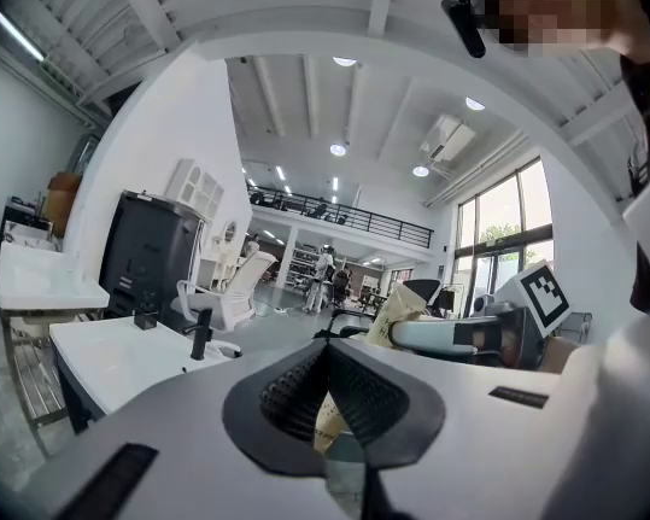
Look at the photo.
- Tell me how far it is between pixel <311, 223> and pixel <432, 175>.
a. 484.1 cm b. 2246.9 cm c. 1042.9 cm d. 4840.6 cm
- a
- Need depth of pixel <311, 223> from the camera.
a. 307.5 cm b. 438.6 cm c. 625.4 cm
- c
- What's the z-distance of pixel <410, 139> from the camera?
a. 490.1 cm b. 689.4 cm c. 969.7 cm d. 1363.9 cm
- a
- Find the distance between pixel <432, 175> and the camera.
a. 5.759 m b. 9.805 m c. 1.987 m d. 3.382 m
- a
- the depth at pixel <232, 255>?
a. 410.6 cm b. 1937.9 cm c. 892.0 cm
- a
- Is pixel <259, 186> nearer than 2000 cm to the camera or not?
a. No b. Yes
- b
